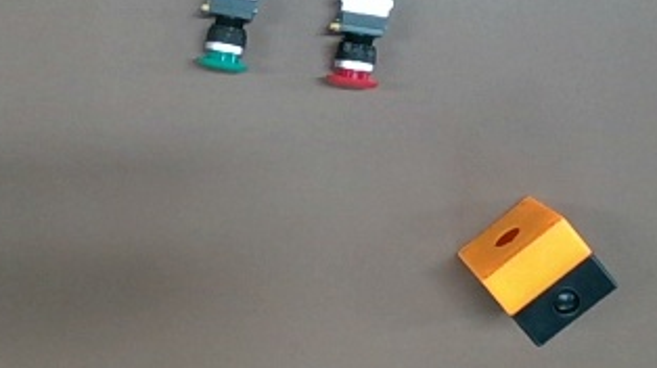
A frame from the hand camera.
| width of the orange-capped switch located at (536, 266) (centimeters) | 7.0 |
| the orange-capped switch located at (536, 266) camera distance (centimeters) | 56.2 |
